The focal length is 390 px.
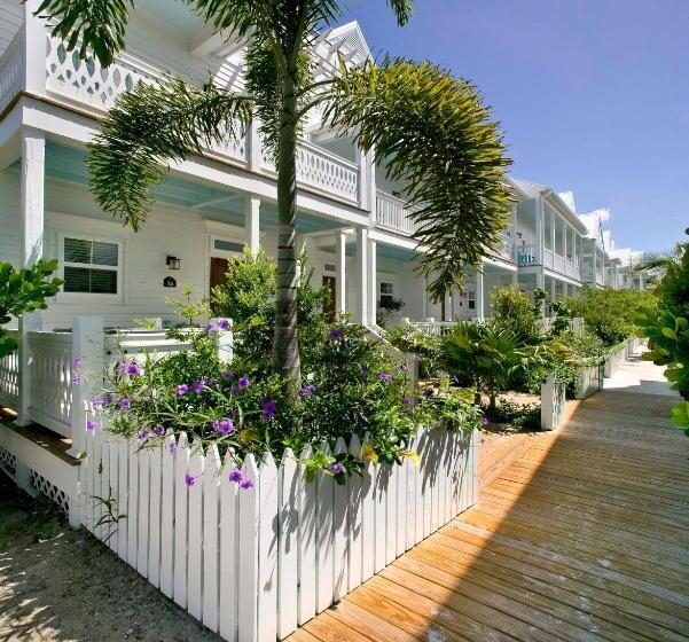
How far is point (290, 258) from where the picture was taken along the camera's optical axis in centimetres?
290

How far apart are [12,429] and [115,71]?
483 centimetres

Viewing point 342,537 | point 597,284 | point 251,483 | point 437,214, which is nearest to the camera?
point 251,483

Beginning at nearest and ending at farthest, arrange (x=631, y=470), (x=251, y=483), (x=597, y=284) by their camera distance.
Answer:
1. (x=251, y=483)
2. (x=631, y=470)
3. (x=597, y=284)

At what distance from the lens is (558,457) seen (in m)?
4.82

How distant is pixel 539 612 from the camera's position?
7.31ft

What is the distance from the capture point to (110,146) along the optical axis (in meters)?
3.74

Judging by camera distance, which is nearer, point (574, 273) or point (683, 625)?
point (683, 625)

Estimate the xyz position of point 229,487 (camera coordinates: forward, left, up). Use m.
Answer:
(1.98, 0.58, -0.85)

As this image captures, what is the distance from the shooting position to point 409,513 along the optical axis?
2871mm

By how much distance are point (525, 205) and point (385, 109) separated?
20.1 m

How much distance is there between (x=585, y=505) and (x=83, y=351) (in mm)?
4706

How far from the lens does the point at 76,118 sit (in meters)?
4.87

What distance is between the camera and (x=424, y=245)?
2904 millimetres

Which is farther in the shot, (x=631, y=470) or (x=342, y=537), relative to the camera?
(x=631, y=470)

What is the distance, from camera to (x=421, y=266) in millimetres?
2959

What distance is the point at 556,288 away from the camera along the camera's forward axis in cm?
2792

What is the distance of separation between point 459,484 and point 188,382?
243 cm

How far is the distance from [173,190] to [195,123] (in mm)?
4158

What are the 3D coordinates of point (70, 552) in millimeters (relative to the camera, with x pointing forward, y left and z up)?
(2998, 2109, -1778)

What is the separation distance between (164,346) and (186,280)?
498 centimetres

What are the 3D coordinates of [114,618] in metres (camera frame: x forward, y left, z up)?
(2.25, 1.33, -1.72)

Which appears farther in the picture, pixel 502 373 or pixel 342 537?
pixel 502 373
